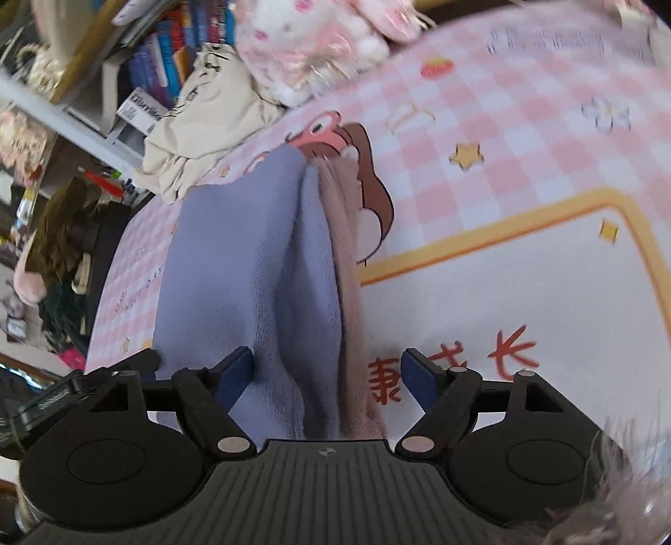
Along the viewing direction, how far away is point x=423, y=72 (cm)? 25.4
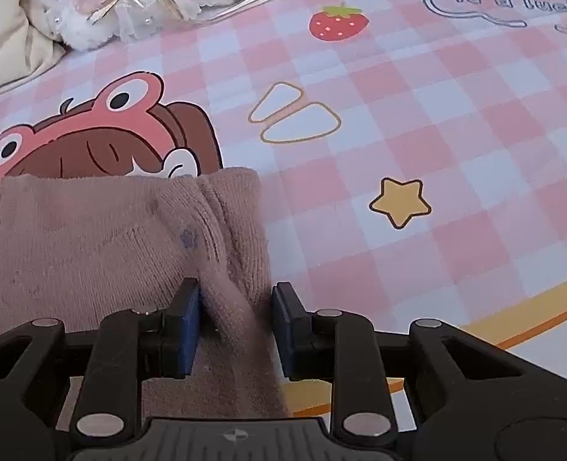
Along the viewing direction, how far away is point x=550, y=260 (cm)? 15.9
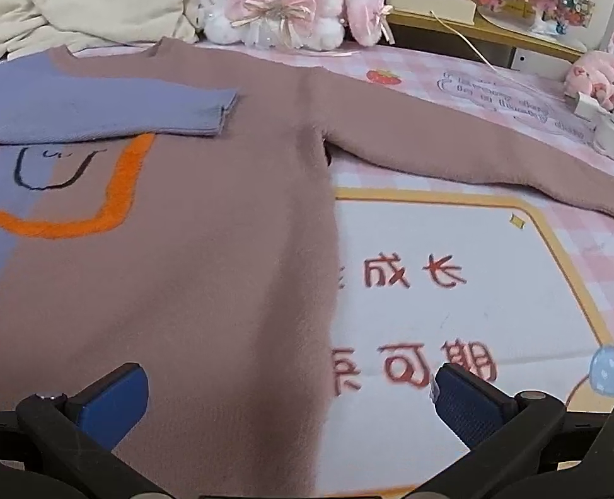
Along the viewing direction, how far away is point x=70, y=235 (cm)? 24.2
